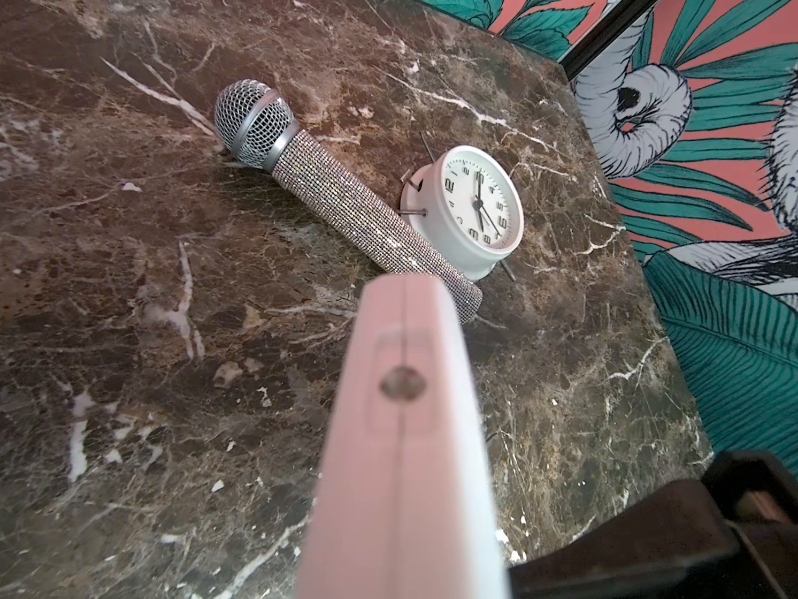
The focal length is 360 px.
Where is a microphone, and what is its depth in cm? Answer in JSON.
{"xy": [262, 135], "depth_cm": 23.4}
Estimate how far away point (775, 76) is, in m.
0.49
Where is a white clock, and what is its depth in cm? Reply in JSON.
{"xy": [462, 190], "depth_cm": 32.5}
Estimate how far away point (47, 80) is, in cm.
21.4
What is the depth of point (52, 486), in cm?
17.0
